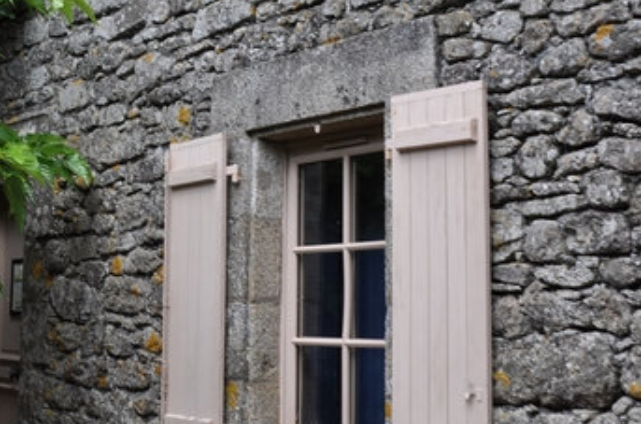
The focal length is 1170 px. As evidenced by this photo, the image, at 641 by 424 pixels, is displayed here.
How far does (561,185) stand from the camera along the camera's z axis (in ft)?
11.7

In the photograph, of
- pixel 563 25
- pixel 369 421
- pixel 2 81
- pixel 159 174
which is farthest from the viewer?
pixel 2 81

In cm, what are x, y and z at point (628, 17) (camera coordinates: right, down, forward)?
(88, -56, 343)

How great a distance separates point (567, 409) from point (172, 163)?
6.95 feet

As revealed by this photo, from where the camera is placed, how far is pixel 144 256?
17.1ft

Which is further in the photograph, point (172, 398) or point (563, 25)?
point (172, 398)

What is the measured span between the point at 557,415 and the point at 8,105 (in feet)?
12.7

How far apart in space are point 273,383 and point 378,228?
784 millimetres

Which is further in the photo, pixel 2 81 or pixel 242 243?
pixel 2 81

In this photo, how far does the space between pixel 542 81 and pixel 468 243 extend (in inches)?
21.9

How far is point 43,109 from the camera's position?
601 centimetres

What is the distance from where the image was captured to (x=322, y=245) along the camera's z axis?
452 cm

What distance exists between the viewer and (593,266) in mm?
3469

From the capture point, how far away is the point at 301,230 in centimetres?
463

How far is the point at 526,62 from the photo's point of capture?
3.68m

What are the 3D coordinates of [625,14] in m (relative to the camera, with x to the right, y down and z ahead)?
(0.87, -0.57, 3.44)

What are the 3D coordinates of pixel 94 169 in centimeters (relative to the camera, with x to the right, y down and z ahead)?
(-109, -21, 558)

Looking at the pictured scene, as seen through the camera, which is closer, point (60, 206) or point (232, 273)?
point (232, 273)

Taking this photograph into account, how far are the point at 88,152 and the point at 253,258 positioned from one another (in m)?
1.42

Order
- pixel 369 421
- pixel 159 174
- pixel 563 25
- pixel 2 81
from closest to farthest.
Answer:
pixel 563 25 < pixel 369 421 < pixel 159 174 < pixel 2 81

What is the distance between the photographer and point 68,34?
586 centimetres

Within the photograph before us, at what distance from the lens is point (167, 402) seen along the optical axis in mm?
4916

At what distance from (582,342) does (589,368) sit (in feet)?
0.25
